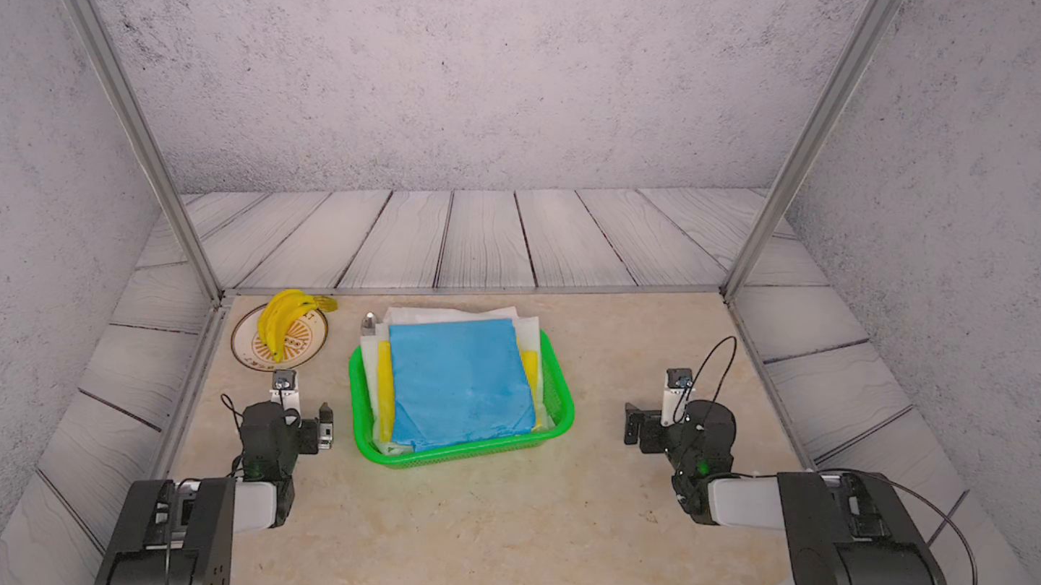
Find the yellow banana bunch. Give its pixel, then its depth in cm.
(283, 307), 112.4 cm
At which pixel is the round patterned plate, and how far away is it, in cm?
(306, 338), 114.6 cm
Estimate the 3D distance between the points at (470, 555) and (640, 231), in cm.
73.9
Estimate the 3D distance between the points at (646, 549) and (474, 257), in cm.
65.9
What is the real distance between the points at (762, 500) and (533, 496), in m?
0.392
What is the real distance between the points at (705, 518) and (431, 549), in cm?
40.9
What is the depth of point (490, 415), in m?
0.910
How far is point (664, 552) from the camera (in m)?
0.862
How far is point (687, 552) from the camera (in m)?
0.862
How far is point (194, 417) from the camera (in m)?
1.046
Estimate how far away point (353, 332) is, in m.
1.160
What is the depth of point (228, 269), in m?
1.231
